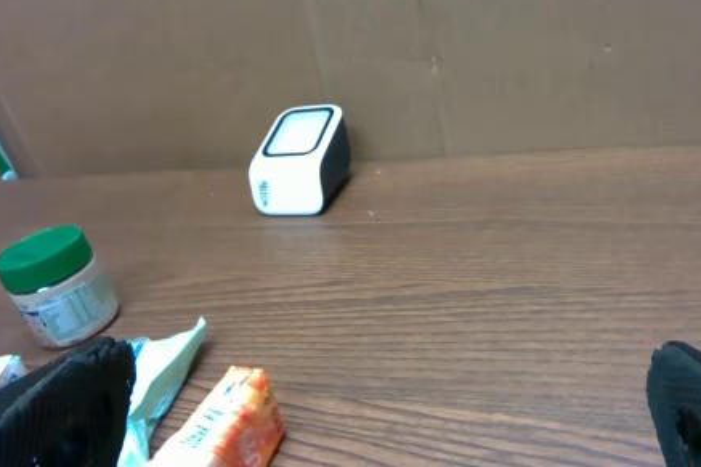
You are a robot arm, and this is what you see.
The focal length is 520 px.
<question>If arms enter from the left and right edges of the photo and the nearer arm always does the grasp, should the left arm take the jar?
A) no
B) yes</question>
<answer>B</answer>
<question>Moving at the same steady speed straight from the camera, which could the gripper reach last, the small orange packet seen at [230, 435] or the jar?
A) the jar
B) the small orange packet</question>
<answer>A</answer>
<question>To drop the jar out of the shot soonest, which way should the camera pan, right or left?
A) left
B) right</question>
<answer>B</answer>
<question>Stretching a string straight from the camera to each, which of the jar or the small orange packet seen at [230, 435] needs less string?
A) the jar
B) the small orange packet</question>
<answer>B</answer>
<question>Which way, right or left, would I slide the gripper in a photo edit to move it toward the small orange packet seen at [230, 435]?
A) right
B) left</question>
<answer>B</answer>
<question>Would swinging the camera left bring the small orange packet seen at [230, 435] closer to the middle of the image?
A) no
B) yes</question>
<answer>B</answer>
